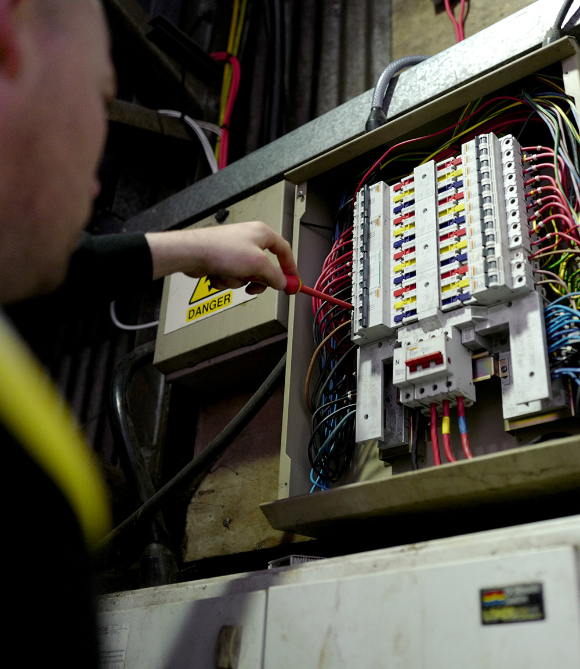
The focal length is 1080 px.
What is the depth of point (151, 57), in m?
2.245
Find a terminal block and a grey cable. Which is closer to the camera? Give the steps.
Terminal block: at (446, 283), depth ~ 136.6 cm
Grey cable: at (382, 89), depth ~ 157.3 cm
Comparison: 136.6 < 157.3
Closer: terminal block
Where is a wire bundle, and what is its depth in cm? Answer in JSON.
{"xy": [333, 367], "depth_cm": 151.7}
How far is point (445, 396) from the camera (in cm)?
132.8
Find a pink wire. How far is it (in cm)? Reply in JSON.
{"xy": [229, 104], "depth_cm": 222.1}
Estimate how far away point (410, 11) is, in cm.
204.3
